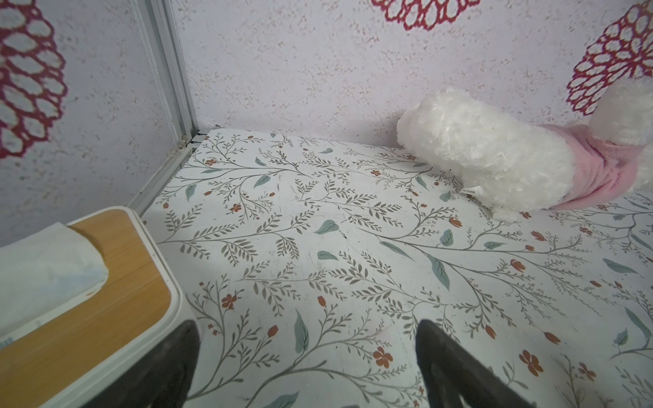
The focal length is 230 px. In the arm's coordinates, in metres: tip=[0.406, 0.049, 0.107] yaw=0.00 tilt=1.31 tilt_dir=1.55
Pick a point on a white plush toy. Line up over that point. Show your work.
White plush toy: pixel (531, 167)
Spot straight below the gripper: (302, 388)
Offset right in the image: about 0.250 m
Offset up in the image: about 0.174 m
Image right, in the arm's axes = (cos(yaw), sin(yaw)) = (cos(0.00), sin(0.00)) = (1.000, 0.000)
Image up, in the arm's axes = (-sin(yaw), cos(yaw)) = (0.000, 1.000)
Move = offset right * image right + offset up * image up = 0.250 * (1.000, 0.000) + 0.174 * (0.000, 1.000) = (0.250, 0.174) m
New position = tip + move = (0.406, 0.049) + (0.250, 0.174) = (0.656, 0.223) m
Length of the move = sqrt(0.250^2 + 0.174^2) = 0.305 m
Lined up before moving (within 0.02 m)? 0.305 >= 0.02, so no
